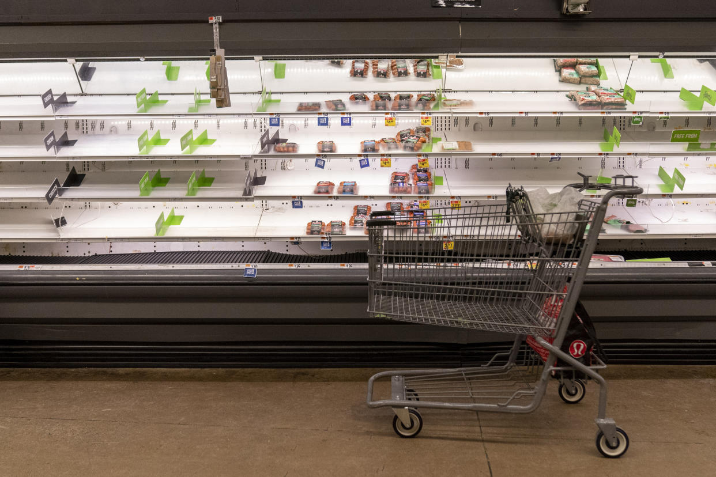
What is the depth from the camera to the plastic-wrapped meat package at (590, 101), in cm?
331.1
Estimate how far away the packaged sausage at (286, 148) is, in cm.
350.8
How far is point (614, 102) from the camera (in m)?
3.30
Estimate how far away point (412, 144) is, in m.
3.48
